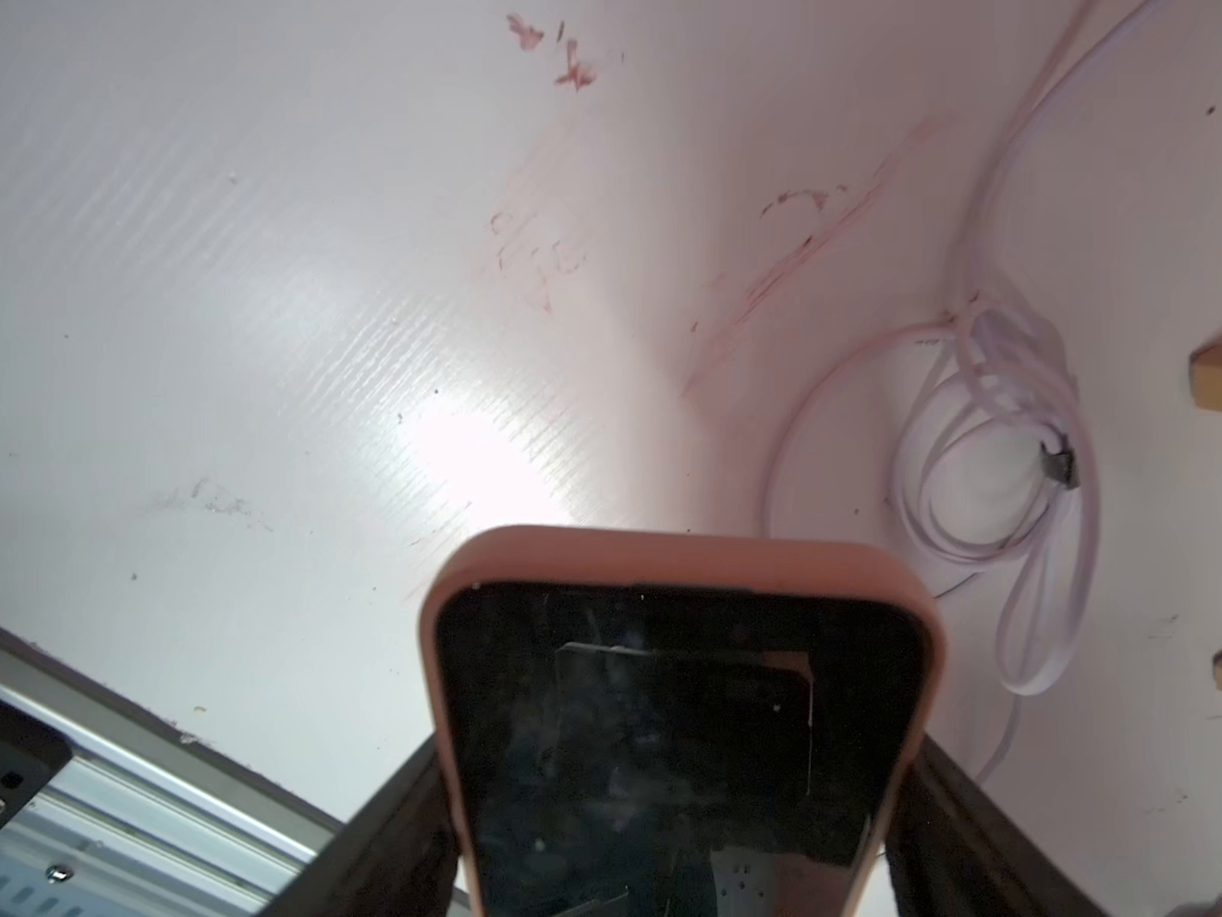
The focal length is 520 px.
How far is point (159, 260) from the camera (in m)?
0.153
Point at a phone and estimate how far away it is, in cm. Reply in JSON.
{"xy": [619, 657], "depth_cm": 8.1}
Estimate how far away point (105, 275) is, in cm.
15.3
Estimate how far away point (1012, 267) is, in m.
0.173
